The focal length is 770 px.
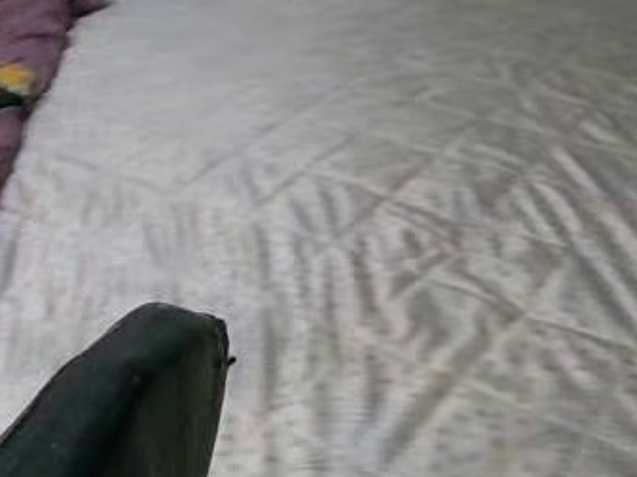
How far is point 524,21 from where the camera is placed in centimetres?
105.9

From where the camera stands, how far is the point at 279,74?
973mm

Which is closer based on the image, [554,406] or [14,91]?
[554,406]

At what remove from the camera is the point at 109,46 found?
3.575 ft

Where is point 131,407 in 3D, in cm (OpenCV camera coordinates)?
(-1.7, 1.6, 7.5)

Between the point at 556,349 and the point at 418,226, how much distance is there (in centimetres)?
18.8

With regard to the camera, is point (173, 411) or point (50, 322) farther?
point (50, 322)

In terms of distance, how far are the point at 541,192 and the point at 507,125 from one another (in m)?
0.133

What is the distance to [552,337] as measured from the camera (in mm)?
552

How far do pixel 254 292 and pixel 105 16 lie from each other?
70.8cm

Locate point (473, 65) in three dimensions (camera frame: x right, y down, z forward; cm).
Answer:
(19.2, -21.4, 95.2)

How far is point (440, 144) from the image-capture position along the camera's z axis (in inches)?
31.34

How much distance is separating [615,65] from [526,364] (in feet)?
1.767

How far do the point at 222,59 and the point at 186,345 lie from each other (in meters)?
0.972

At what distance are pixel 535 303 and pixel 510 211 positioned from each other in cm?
12.8

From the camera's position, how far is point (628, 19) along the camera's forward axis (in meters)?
1.042

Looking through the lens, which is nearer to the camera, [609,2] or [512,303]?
[512,303]

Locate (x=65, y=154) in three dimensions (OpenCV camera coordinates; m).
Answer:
(-0.261, -0.087, 0.854)

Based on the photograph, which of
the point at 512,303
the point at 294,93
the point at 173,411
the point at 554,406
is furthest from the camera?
the point at 294,93

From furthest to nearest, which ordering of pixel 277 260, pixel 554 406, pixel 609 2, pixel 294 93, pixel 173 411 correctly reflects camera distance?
pixel 609 2
pixel 294 93
pixel 277 260
pixel 554 406
pixel 173 411

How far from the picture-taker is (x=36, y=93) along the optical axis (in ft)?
3.167

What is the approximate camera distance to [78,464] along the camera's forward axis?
0.218ft

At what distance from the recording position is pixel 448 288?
2.007ft
